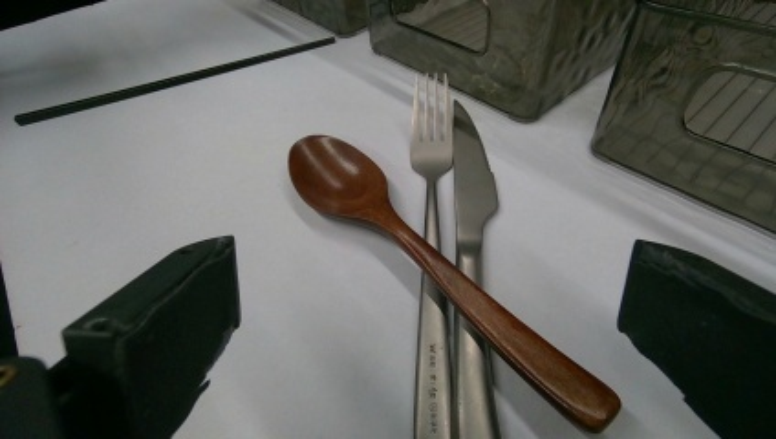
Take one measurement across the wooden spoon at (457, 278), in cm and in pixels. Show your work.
Actual size ~ 17.4 cm
Edges: (294, 144), (618, 410)
Apparent size = sqrt((618 - 294)**2 + (410 - 144)**2) = 419 px
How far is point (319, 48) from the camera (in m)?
0.32
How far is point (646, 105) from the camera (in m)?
0.18
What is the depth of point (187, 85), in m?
0.31
